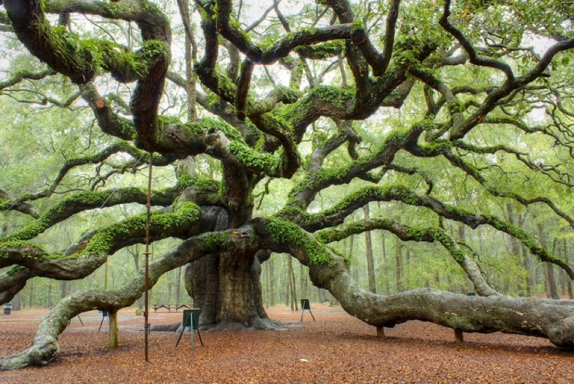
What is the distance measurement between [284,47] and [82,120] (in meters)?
13.1

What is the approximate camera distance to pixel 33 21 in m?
3.80

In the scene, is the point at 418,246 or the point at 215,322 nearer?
the point at 215,322

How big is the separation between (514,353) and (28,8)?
25.0ft

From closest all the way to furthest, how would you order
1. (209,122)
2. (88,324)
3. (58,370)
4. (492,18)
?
(58,370), (492,18), (209,122), (88,324)

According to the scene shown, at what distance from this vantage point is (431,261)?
18.2 metres

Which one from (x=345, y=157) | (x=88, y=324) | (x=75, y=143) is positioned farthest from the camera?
(x=345, y=157)

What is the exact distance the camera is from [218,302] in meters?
9.53

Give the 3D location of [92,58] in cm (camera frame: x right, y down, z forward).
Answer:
(-252, -173, 468)

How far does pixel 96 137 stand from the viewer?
41.5 feet

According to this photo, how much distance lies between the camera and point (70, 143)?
1109 cm

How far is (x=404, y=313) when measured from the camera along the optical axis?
6.87m

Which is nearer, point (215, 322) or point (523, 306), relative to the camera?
point (523, 306)

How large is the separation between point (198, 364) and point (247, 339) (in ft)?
7.87

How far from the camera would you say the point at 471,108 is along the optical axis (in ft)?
47.8

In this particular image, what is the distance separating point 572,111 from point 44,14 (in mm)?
16347

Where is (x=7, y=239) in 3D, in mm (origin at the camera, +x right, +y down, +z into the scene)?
(-6282, 1063, 8109)

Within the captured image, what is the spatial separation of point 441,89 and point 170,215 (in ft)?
21.3

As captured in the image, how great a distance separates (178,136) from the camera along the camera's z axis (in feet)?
24.5

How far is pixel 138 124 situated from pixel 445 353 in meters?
6.30

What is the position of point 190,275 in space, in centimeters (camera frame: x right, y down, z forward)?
(-275, 238, 1028)

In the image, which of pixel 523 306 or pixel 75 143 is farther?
pixel 75 143

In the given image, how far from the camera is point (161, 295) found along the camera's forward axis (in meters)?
42.4
